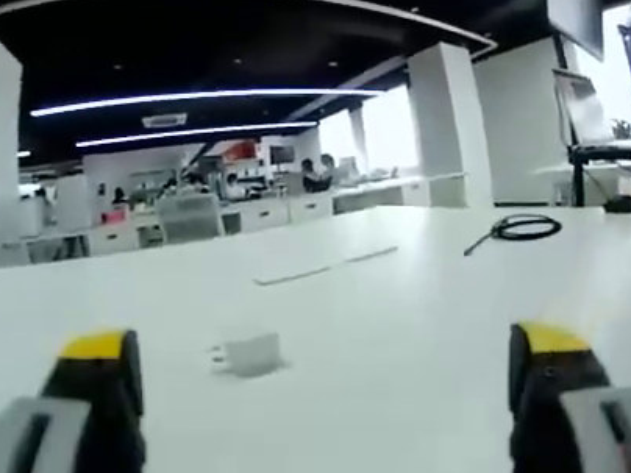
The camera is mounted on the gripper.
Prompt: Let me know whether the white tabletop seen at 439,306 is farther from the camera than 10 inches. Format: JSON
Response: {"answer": true}

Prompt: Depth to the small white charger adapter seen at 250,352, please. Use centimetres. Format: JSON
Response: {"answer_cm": 28.1}

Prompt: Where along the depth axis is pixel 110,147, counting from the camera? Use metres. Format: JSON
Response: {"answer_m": 4.943}

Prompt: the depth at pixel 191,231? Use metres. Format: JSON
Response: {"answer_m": 2.099}

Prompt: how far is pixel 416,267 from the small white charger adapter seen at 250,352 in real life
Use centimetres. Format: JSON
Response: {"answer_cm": 33.2}

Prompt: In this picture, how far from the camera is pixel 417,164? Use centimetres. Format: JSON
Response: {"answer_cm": 532.2}

